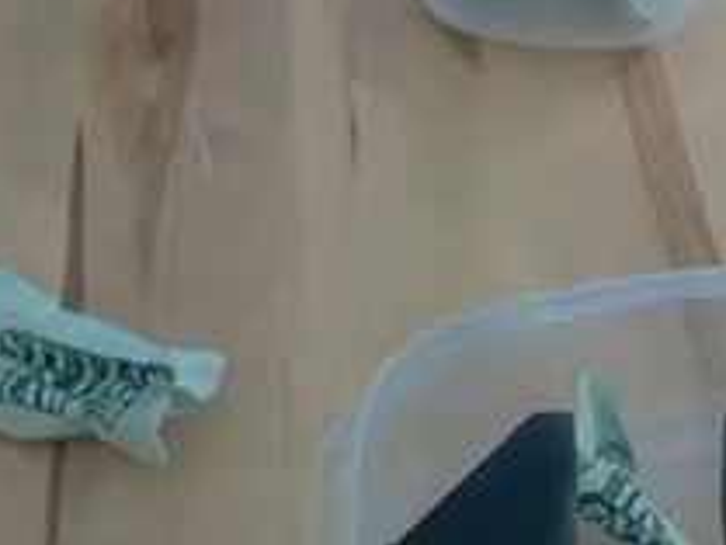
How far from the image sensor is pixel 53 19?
0.260 metres

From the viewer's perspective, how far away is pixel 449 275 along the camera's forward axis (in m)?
0.230

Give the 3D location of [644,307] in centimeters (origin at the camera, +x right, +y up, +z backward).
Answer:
(5.8, -0.7, -22.9)

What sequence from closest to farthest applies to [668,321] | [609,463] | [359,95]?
[609,463] < [668,321] < [359,95]

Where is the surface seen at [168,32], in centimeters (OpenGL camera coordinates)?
(-4.1, 5.2, -26.0)

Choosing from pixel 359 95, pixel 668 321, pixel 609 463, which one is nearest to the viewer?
pixel 609 463

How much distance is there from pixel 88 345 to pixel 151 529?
3.4 cm

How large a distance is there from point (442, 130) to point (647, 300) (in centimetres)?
5.9

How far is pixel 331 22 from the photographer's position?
26.6cm

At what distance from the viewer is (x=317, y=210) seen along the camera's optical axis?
0.237m

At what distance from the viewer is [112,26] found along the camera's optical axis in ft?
0.854

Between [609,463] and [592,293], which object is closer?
[609,463]

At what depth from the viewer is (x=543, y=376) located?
0.717ft

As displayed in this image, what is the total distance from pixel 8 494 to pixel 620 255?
124mm

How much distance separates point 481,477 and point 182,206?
153 mm

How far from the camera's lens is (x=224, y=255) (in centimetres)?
22.9

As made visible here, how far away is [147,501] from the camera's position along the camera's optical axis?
0.201m

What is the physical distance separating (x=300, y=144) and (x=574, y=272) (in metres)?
0.064

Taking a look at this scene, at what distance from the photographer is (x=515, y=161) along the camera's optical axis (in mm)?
248

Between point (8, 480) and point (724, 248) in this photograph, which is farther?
point (724, 248)

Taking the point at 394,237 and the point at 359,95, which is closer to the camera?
the point at 394,237

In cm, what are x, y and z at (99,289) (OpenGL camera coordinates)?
(-4.8, -0.3, -22.3)

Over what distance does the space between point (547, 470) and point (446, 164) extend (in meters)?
0.159
